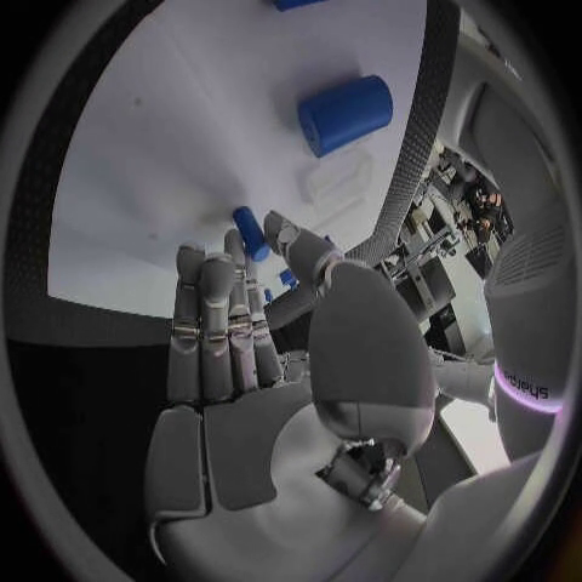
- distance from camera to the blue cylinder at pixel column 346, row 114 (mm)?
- about 72 mm
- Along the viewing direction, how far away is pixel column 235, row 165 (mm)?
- about 101 mm
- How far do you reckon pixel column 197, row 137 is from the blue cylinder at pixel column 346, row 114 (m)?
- about 0.090 m
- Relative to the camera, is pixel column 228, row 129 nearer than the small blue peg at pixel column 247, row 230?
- yes
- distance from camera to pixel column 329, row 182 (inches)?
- about 5.6 in
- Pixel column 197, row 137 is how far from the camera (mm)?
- about 72 mm
